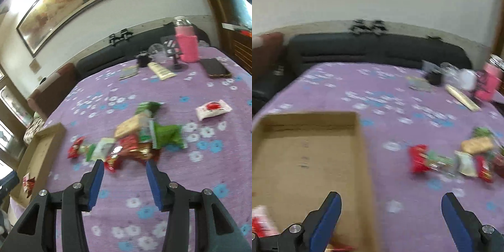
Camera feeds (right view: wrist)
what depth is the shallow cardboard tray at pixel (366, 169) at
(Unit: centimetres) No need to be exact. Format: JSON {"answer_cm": 21}
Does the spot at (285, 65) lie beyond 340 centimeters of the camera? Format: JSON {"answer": false}
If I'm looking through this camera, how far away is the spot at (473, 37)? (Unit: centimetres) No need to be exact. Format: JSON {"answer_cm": 150}
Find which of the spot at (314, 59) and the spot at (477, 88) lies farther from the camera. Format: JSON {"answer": "spot at (314, 59)"}
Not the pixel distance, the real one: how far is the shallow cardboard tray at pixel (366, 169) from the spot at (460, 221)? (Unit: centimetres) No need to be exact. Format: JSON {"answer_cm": 15}
